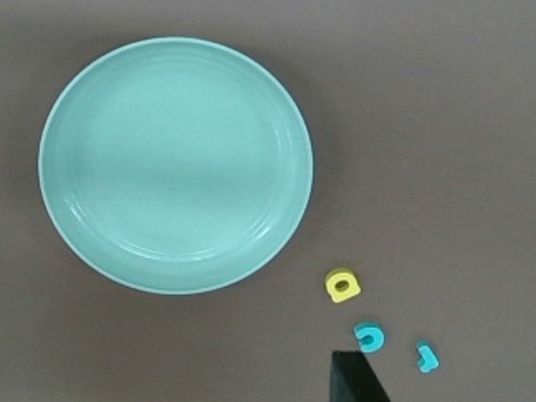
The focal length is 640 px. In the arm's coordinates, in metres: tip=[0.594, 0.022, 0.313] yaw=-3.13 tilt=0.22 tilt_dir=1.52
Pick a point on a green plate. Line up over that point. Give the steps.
Green plate: pixel (174, 167)
Going straight down, the gripper lands at: (174, 74)
Error right in the image ≈ -0.002 m
Error up in the image ≈ -0.072 m
Image right, in the arm's axes = (cos(yaw), sin(yaw)) = (cos(-3.13), sin(-3.13)) = (-1.000, -0.012)
Image up, in the arm's axes = (-sin(yaw), cos(yaw)) = (0.012, -1.000)
Move = error right × image right + error up × image up = -0.002 × (-1.000, -0.012) + (-0.072) × (0.012, -1.000) = (0.001, 0.072) m
New position = tip + move = (0.594, 0.022) + (0.001, 0.072) = (0.595, 0.094) m
Length of the move = √(0.001² + 0.072²) = 0.072 m
Lined up before the move (within 0.02 m)? 0.072 ≥ 0.02, so no
